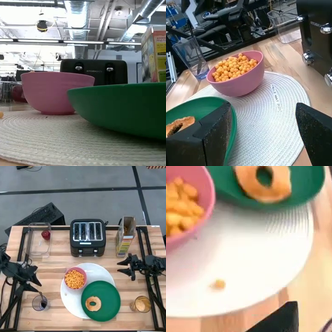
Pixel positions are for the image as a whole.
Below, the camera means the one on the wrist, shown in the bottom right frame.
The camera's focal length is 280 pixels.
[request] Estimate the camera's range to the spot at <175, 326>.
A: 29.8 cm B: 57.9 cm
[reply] A: 29.8 cm
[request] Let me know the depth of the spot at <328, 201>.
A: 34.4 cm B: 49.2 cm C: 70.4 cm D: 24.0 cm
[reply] B: 49.2 cm
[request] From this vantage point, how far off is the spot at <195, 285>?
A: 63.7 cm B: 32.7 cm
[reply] B: 32.7 cm
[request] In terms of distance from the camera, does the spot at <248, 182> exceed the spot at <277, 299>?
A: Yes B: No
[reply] A: Yes
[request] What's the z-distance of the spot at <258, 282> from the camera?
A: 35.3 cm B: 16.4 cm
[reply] A: 35.3 cm
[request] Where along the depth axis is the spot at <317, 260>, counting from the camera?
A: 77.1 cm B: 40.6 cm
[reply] B: 40.6 cm
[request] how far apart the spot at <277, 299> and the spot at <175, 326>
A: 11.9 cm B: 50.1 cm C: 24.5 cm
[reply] A: 11.9 cm
